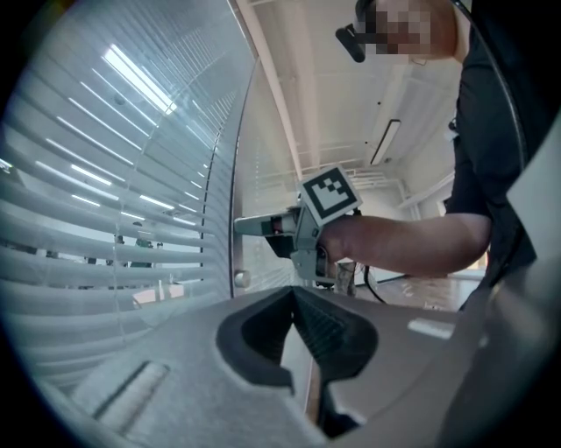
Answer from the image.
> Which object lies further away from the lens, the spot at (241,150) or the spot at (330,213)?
The spot at (241,150).
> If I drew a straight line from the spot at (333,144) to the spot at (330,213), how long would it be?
Approximately 3.041 m.
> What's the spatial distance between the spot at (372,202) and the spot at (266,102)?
Approximately 3.455 m.
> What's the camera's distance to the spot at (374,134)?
Approximately 2.115 m.
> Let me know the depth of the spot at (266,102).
Approximately 0.651 m.
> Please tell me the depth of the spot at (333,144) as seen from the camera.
Approximately 2.511 m.
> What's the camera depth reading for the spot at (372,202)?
Approximately 3.086 m.
